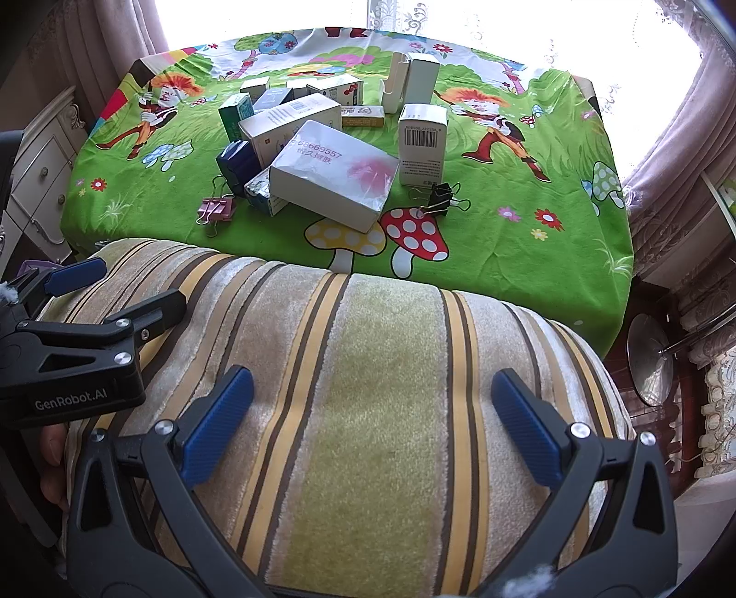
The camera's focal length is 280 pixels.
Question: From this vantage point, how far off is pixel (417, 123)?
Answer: 19.5 cm.

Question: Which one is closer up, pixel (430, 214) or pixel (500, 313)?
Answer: Pixel (500, 313).

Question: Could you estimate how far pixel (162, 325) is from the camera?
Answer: 11.1 cm.

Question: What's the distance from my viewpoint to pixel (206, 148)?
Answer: 28.8 cm.

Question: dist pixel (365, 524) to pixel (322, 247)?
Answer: 18.6 cm.

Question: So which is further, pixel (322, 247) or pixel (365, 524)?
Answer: Pixel (322, 247).

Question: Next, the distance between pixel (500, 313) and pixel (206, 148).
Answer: 37.2 cm.

